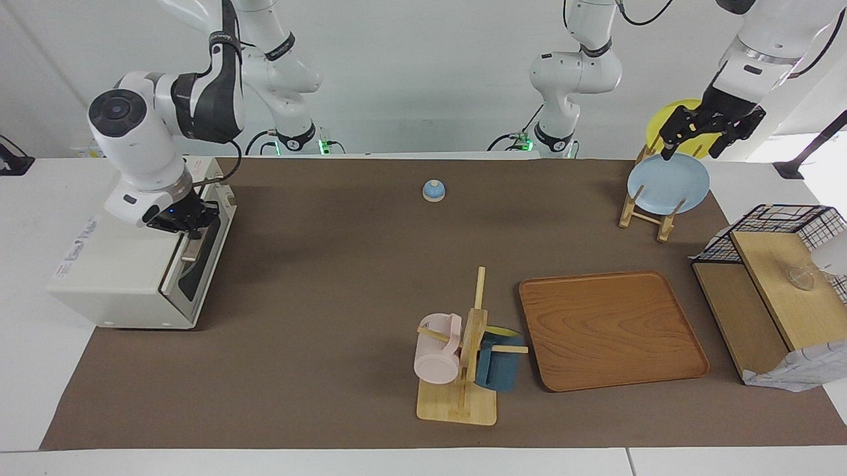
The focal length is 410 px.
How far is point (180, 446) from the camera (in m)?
0.780
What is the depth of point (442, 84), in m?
1.742
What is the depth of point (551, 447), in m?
0.788
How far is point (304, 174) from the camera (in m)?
1.206
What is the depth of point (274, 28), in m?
0.989
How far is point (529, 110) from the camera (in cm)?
184.4
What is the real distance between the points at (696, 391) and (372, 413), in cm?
67.8
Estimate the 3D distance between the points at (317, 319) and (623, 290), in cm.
73.3
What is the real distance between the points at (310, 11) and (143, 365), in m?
1.264
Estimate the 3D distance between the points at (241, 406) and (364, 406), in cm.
24.7
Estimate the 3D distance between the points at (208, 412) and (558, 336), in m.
0.754
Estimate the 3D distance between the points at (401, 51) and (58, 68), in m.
1.345
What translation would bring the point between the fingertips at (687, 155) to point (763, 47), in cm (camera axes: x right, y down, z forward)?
-2.8, -10.3, -19.9
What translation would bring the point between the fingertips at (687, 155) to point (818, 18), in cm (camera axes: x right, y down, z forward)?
0.1, -11.7, -24.4
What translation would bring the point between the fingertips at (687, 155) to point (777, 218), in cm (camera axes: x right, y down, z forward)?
29.2, 10.7, 14.8
